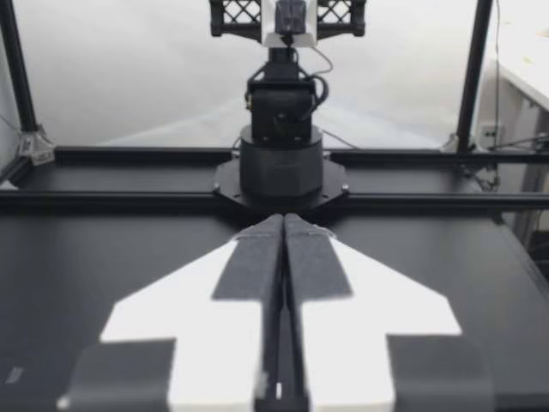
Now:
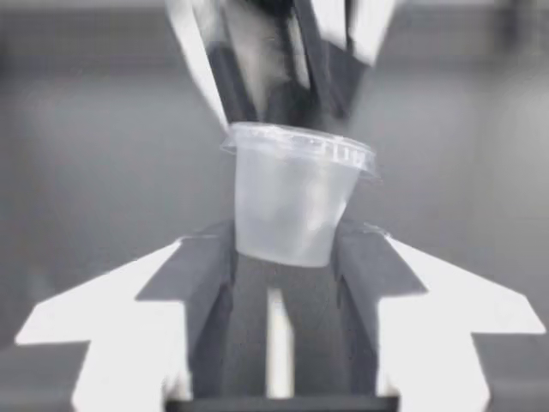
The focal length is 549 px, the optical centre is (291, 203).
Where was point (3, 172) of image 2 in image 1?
[79, 297]
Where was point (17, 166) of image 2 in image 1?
[89, 292]
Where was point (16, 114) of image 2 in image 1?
[84, 252]
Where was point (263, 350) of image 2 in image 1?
out of view
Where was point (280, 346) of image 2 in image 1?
out of view
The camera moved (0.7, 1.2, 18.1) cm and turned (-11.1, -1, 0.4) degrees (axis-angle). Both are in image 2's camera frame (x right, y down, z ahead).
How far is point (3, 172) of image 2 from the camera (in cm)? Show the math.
Match in image 1: (79, 297)
Lens distortion: small
Without the rotation = (79, 297) rotated by (11.1, 1, -0.4) degrees = (93, 191)
Shift in x = 93 - 3 = 90 px
Pixels from centre = 93 - 291 = -198 px
Depth = (focal length * move right - pixels from centre * move ahead) / shift = (549 * 0.7 - (-198) * 18.1) / 90 = (384.3 - (-3583.8)) / 90 = 3968.1 / 90 = 44.1 cm
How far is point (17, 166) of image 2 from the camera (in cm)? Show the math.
Match in image 1: (89, 292)
Lens distortion: small
Without the rotation = (89, 292) rotated by (11.1, 1, -0.4) degrees = (103, 186)
Shift in x = 103 - 17 = 86 px
Pixels from centre = 103 - 291 = -188 px
Depth = (focal length * move right - pixels from centre * move ahead) / shift = (549 * 0.7 - (-188) * 18.1) / 86 = (384.3 - (-3402.8)) / 86 = 3787.1 / 86 = 44.0 cm
